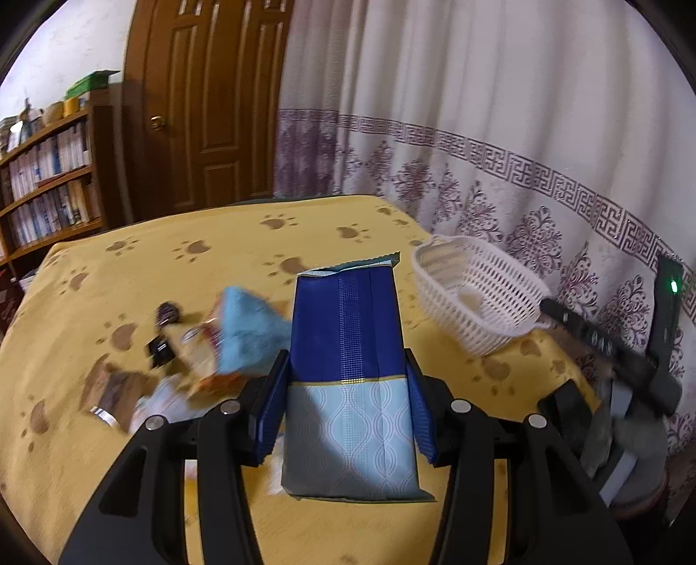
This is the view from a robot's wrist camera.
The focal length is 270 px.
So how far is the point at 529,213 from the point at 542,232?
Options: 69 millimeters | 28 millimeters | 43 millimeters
43 millimeters

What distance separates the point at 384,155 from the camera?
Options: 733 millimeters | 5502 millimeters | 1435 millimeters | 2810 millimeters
733 millimeters

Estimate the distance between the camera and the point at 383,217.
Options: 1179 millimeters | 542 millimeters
542 millimeters

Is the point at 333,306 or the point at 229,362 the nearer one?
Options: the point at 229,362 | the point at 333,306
the point at 333,306

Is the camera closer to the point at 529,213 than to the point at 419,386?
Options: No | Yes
No

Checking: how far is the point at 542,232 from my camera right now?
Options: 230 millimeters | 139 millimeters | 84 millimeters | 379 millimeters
379 millimeters

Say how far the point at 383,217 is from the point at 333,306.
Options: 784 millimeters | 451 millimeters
451 millimeters

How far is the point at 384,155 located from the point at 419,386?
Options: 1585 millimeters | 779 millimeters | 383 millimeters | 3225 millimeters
779 millimeters

